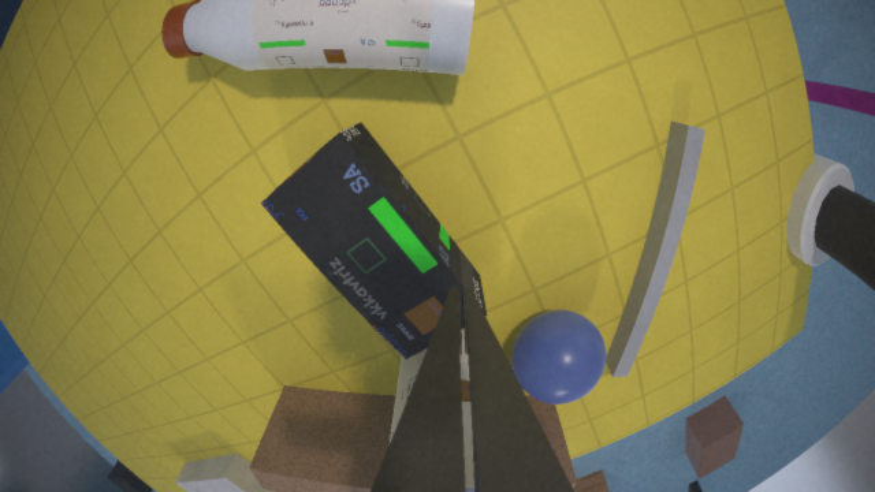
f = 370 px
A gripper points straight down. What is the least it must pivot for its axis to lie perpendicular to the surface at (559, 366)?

Around 35°

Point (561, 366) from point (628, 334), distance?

Around 3 in

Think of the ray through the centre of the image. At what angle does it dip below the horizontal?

Around 65°

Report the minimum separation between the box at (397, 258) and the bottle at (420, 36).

Around 1 in

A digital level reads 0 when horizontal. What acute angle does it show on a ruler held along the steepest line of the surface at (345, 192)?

Around 0°

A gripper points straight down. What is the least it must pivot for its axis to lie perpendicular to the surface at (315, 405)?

Around 90°

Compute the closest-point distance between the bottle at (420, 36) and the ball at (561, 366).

Around 5 in

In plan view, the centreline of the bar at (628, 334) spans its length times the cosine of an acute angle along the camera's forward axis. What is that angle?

Around 1°

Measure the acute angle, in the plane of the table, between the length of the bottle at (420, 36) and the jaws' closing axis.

Around 6°

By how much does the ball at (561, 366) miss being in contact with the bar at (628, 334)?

Around 1 in

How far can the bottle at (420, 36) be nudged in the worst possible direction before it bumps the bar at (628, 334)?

Around 5 in

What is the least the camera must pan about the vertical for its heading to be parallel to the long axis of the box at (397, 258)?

Around 38°

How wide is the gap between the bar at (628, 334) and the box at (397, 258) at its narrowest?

Around 4 in

